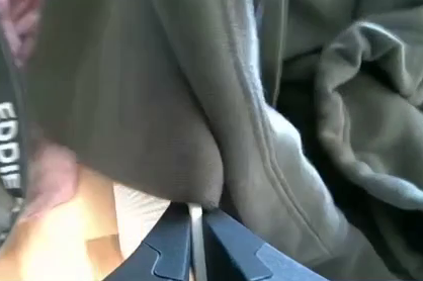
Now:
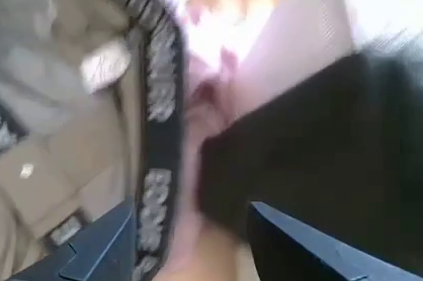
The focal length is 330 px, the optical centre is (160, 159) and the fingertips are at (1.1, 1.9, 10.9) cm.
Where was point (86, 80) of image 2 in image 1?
out of view
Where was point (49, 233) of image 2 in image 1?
out of view
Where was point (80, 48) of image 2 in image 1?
out of view
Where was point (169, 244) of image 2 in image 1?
[32, 178]
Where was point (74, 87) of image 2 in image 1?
out of view
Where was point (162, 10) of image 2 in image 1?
out of view
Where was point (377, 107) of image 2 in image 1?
out of view
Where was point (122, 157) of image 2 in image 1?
out of view
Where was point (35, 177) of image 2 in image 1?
out of view
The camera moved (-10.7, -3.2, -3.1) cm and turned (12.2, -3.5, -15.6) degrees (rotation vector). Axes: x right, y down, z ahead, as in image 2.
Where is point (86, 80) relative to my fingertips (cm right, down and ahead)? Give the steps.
Same point in image 1: out of view, so can't triangulate
Estimated depth ≈ 31.5 cm
Right of the camera = (x − centre x) × depth / focal length = (86 − 160) × 31.5 / 330 = -7.1 cm
Down from the camera = (y − centre y) × depth / focal length = (80 − 159) × 31.5 / 330 = -7.5 cm
Offset = (right, down, depth) − fingertips = (-7.1, -7.5, 31.5) − (1.1, 1.9, 10.9) = (-8.2, -9.4, 20.6) cm
If I closed now, would that point be between the fingertips? no
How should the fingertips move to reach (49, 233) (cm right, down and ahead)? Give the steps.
Same point in image 1: out of view, so can't triangulate
Estimated depth ≈ 28.3 cm
Right of the camera ≈ -9.6 cm
Down from the camera ≈ 6.5 cm
Offset = (right, down, depth) − fingertips = (-9.6, 6.5, 28.3) − (1.1, 1.9, 10.9) = (-10.7, 4.6, 17.4) cm
If I closed now, would that point be between the fingertips? no
